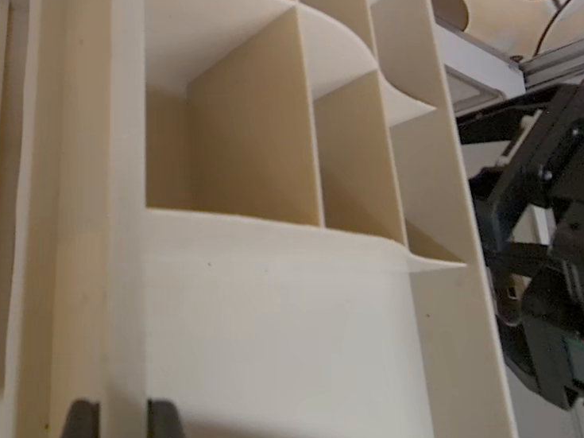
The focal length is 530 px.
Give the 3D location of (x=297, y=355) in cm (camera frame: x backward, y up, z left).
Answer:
(-17.8, -3.8, 0.1)

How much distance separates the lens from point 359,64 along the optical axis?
18.7 centimetres

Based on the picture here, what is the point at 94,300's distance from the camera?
0.305ft

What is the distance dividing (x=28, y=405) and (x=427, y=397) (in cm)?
14.6

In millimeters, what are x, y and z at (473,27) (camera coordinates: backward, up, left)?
(-819, 255, -238)

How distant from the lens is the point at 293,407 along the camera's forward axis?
0.578 ft

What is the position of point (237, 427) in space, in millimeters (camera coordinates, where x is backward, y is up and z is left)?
(-163, -54, 17)

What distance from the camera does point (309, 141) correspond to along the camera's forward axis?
0.519 feet

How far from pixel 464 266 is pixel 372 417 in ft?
0.187

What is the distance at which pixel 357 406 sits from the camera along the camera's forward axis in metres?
0.193

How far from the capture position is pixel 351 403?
0.629ft

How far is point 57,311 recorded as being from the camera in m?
0.109

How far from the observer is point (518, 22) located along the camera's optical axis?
814mm

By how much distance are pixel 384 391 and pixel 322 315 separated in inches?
1.38

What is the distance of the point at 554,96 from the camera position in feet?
0.910
